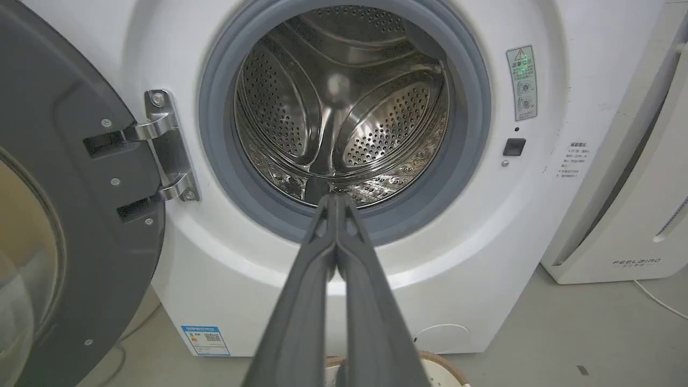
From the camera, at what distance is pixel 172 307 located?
44.3 centimetres

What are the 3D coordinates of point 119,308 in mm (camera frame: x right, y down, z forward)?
(-256, 141, 297)

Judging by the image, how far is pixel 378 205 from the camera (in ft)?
1.48

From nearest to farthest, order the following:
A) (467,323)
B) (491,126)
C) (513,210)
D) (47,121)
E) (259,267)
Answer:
(47,121)
(491,126)
(513,210)
(259,267)
(467,323)

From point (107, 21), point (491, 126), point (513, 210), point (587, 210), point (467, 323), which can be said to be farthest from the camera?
point (587, 210)

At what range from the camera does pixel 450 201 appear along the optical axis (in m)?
0.36

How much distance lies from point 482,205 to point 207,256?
395 millimetres

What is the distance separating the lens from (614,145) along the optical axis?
20.99 inches

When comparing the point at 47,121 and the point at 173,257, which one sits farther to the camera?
the point at 173,257

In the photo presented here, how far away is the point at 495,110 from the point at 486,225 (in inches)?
6.53

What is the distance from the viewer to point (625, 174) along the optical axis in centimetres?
53.5

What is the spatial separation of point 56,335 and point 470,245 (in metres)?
0.51

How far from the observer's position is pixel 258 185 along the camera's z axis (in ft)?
1.32

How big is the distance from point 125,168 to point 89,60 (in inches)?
4.31

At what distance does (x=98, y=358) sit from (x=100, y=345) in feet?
0.06

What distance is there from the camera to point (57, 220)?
8.98 inches

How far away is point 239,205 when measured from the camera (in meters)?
0.35

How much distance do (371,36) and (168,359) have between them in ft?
2.74

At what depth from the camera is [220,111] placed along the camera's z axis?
0.29 m

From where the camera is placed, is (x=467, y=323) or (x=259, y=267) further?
(x=467, y=323)

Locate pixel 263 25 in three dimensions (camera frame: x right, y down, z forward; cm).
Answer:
(-7.4, -15.5, 25.0)

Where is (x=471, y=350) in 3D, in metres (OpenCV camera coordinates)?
(0.272, 0.339, 0.534)

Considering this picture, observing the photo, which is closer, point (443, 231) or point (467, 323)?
point (443, 231)
